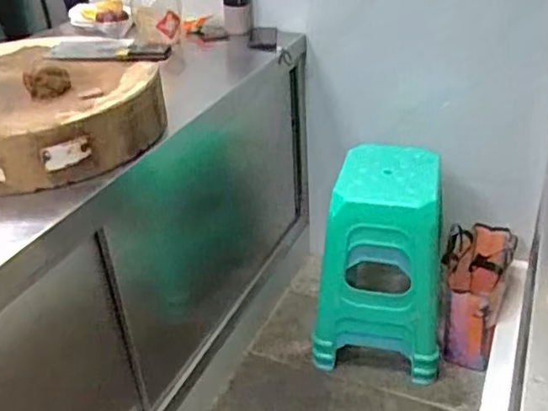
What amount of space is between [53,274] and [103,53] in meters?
0.543

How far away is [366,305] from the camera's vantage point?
1.594 m

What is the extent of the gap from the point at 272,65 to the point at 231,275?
30.17 inches

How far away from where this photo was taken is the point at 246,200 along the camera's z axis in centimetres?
188.8

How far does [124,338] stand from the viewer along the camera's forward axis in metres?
1.309

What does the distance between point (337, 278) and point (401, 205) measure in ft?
1.036

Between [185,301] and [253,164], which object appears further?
[185,301]

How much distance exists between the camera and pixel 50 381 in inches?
51.81

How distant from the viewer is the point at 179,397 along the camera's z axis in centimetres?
153.4

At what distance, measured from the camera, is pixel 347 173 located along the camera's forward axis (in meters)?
1.560

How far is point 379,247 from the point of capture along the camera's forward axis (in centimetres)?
148.7

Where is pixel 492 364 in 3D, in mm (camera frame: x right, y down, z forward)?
(605, 439, 1611)

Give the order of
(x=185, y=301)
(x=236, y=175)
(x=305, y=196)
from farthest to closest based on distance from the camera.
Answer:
1. (x=305, y=196)
2. (x=185, y=301)
3. (x=236, y=175)

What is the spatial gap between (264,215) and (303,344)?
1.440 ft

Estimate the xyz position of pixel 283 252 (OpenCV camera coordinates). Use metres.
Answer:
(0.032, 0.162, 2.058)

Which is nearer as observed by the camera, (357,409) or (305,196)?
(357,409)

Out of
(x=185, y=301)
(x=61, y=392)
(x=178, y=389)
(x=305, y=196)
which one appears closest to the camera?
(x=61, y=392)

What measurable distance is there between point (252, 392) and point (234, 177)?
624mm

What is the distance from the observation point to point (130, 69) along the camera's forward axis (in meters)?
1.287

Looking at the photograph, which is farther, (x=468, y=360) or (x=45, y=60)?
(x=468, y=360)

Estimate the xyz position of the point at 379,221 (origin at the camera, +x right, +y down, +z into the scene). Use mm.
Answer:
(259, 38, 1450)

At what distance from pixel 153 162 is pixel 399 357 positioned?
0.862m

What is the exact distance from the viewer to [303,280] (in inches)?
79.33
